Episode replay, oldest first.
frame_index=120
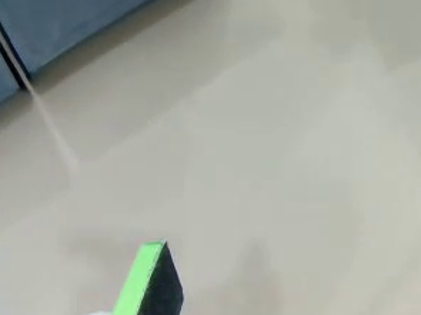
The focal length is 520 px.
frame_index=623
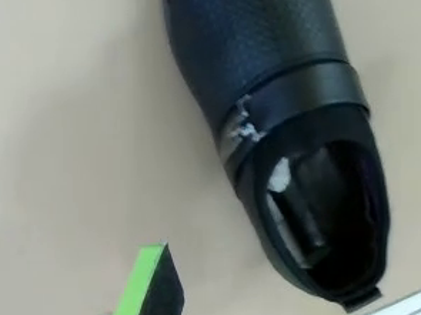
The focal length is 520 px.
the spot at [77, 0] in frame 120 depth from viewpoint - 37 cm
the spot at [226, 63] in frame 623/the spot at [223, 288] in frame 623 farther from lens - The spot at [223, 288] in frame 623
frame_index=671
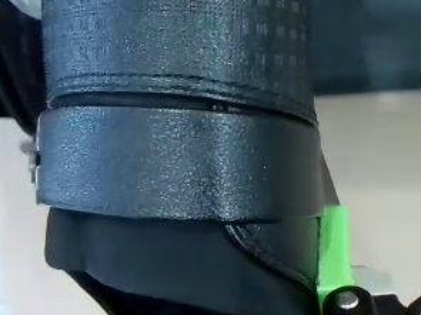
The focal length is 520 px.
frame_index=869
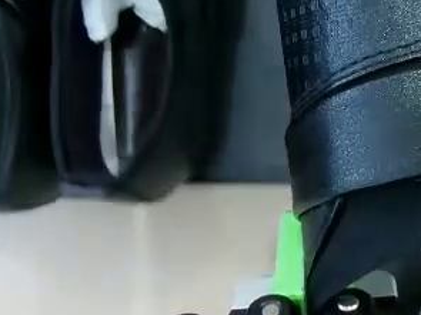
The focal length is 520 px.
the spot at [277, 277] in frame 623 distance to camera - 37 cm
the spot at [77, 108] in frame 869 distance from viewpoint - 25 cm
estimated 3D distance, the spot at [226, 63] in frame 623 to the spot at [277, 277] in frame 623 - 18 cm
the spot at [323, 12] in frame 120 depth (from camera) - 46 cm
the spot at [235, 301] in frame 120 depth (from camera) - 41 cm
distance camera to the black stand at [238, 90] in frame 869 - 30 cm
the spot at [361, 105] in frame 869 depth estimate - 10 cm
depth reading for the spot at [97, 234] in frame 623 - 34 cm
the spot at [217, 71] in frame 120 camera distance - 44 cm
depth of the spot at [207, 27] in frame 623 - 27 cm
